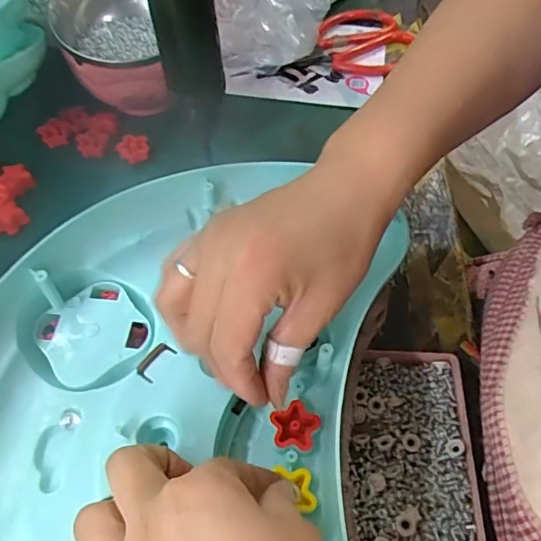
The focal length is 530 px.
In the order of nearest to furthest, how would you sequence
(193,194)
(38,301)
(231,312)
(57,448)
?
(231,312), (57,448), (38,301), (193,194)

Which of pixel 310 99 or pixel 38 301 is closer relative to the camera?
pixel 38 301

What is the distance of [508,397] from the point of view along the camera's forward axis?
23.4 cm

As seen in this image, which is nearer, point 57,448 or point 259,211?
point 259,211

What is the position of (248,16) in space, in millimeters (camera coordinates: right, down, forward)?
(-20, -238, 494)

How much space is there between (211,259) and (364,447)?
0.153 metres

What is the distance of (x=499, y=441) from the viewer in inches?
9.26

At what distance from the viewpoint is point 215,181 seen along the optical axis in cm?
33.5

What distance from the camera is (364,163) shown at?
23.5cm

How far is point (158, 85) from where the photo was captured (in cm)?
42.5

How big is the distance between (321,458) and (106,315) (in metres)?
0.145

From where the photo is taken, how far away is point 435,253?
38.8 cm

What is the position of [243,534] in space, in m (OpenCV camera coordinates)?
(-0.009, 0.087, 0.174)

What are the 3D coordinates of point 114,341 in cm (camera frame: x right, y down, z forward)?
(-8.8, 4.0, 29.6)

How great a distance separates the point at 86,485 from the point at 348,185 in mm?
188

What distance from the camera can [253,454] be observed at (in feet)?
0.918

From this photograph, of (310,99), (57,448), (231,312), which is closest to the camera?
(231,312)

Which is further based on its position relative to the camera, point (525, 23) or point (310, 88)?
point (310, 88)

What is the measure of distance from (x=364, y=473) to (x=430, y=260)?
0.537 feet

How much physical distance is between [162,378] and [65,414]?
0.172 feet

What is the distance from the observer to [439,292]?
0.370 m

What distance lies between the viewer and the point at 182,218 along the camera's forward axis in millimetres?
336
